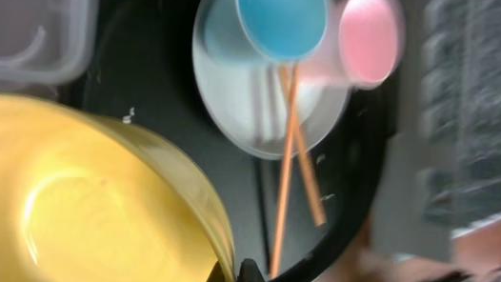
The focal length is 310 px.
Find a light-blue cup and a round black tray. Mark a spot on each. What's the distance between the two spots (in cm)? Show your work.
Light-blue cup: pixel (264, 28), depth ≈ 21.9 cm
Round black tray: pixel (137, 78), depth ≈ 25.3 cm
Gap across the image ≈ 10.4 cm
Depth gap = 25.3 - 21.9 = 3.4 cm
Straight-line distance = sqrt(gap across the image^2 + depth gap^2) = sqrt(10.4^2 + 3.4^2) = 10.9 cm
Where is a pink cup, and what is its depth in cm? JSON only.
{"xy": [353, 60], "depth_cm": 25.8}
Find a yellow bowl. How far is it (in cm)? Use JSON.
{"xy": [82, 232], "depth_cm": 13.5}
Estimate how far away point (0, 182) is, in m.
0.121
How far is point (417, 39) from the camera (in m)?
0.359
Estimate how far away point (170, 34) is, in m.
0.262
